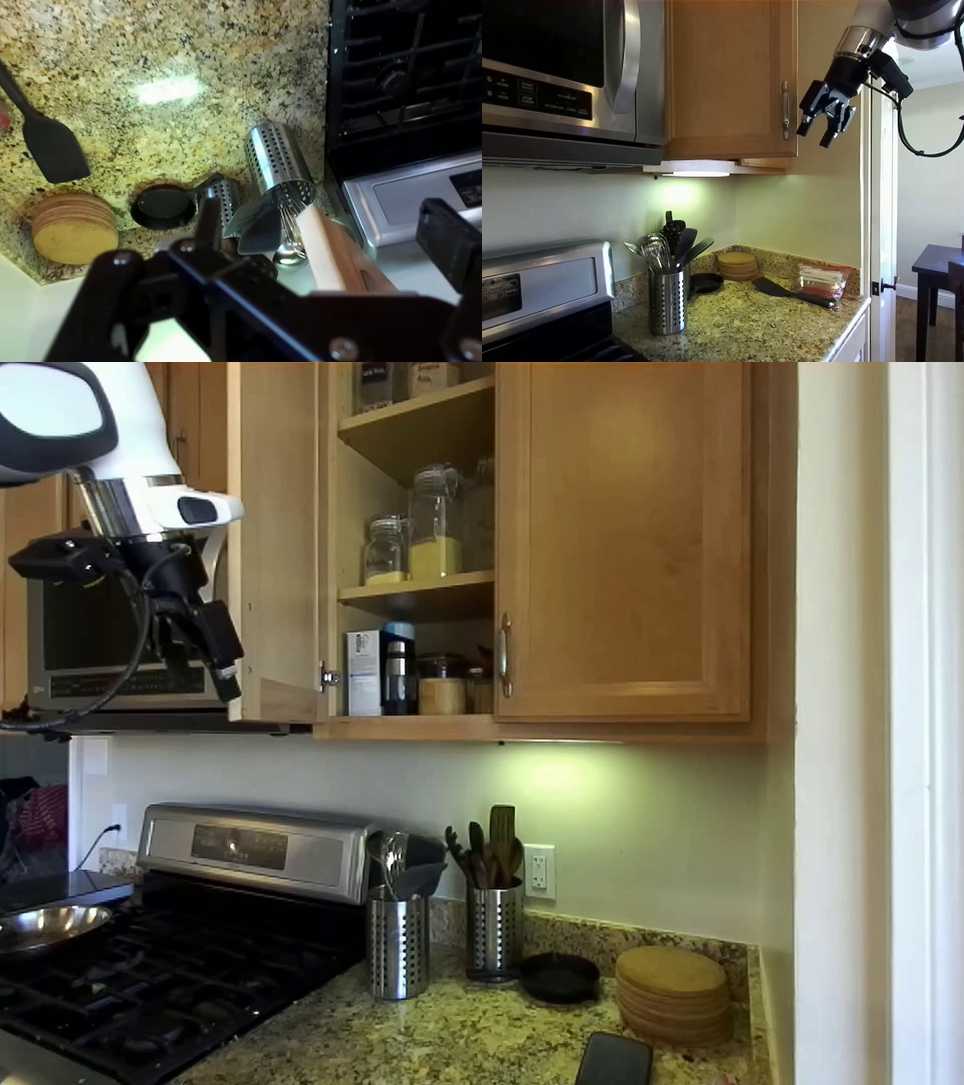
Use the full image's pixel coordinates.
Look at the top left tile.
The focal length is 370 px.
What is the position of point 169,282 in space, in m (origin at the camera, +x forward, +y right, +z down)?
(0.113, -0.022, 0.031)

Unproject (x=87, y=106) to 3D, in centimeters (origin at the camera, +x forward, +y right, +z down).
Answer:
(74.4, -30.5, -14.9)

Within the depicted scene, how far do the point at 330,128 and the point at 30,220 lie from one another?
31.18 inches

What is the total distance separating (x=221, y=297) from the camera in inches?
3.58

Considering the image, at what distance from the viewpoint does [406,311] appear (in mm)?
89

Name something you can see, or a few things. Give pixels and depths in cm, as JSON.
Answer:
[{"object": "spatula", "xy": [52, 146], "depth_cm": 79.9}]

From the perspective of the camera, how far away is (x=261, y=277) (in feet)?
0.306

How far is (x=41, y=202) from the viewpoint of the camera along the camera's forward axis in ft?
3.013

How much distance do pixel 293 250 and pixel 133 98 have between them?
0.456 meters

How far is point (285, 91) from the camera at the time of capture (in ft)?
2.602

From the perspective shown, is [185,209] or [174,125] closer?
[174,125]

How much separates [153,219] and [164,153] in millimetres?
231

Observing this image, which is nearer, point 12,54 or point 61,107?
point 12,54

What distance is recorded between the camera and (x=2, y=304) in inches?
32.70

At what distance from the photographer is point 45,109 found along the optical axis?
28.92 inches

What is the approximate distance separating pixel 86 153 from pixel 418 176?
0.766 m

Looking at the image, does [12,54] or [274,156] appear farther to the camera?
[274,156]

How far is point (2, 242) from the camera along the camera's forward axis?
2.835 feet
